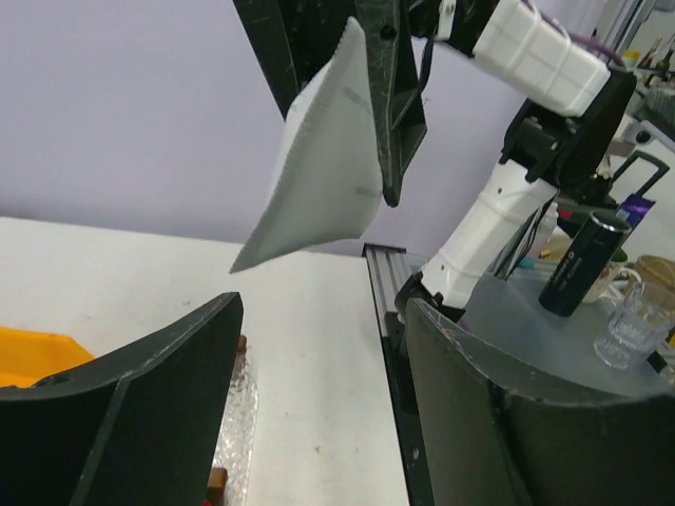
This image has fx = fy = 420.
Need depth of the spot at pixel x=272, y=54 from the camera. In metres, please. Maybe 0.209 metres.
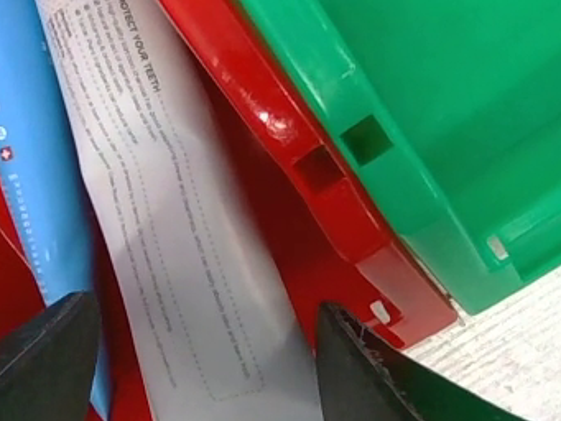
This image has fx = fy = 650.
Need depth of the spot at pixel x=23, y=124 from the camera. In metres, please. Maybe 0.163 metres.
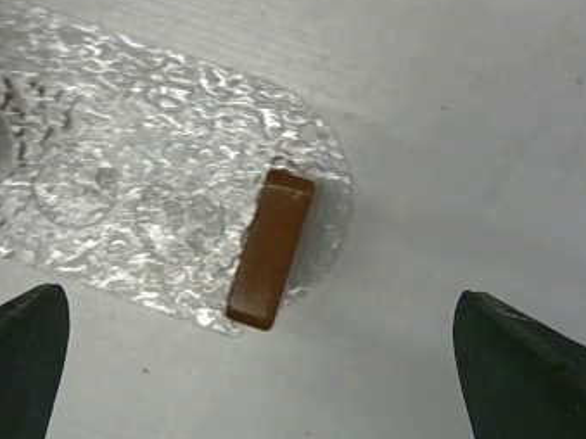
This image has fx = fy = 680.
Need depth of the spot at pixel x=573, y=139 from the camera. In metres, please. Maybe 0.317 metres.
